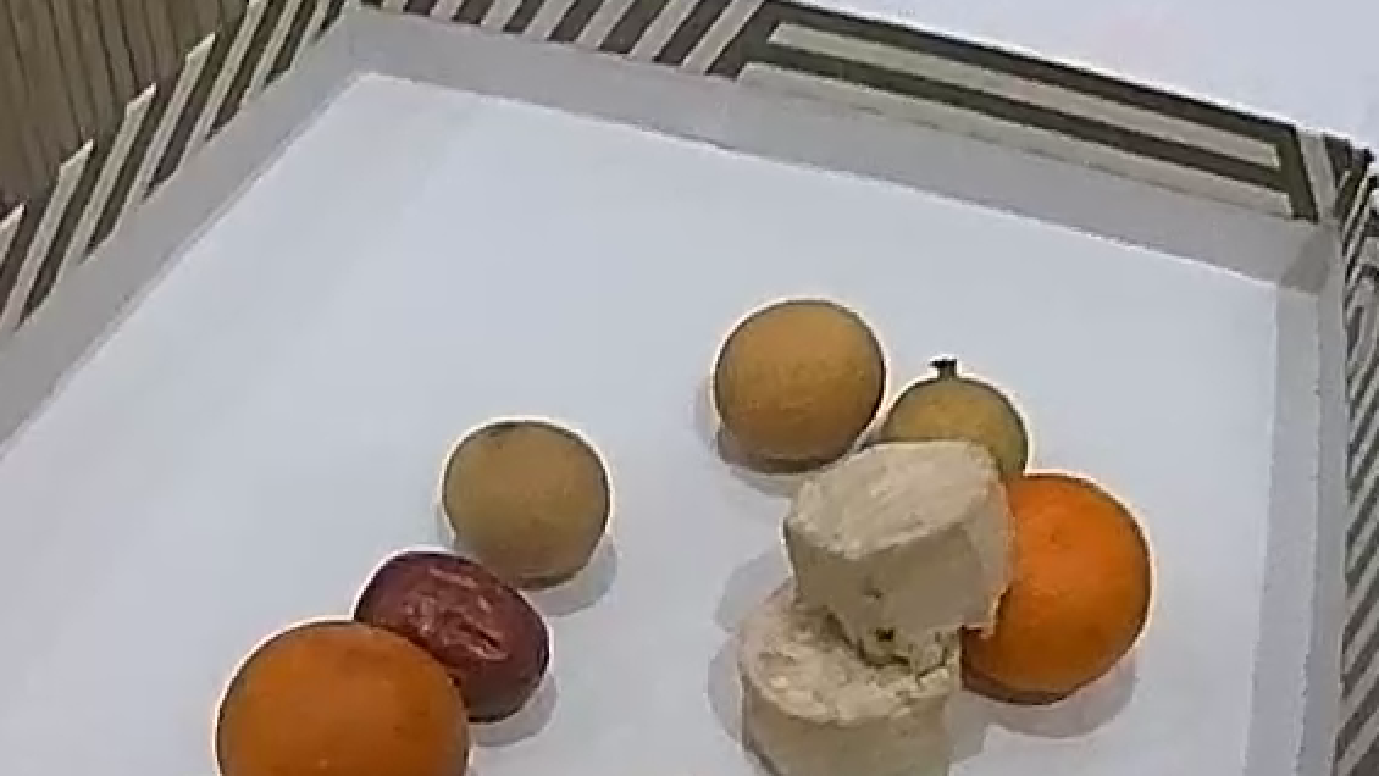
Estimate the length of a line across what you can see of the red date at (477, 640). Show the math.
True size ~ 2.8 cm
Endpoints: (386, 561), (537, 692)
Apparent size = sqrt((537 - 386)**2 + (692 - 561)**2) = 200 px
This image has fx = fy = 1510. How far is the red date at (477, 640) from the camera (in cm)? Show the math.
Depth = focal length * true size / apparent size = 1510 * 2.8 / 200 = 21.1 cm
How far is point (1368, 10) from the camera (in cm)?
38.0
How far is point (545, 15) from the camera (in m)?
0.308
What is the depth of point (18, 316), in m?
0.242
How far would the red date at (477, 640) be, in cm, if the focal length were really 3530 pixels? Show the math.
Depth = focal length * true size / apparent size = 3530 * 2.8 / 200 = 49.4 cm
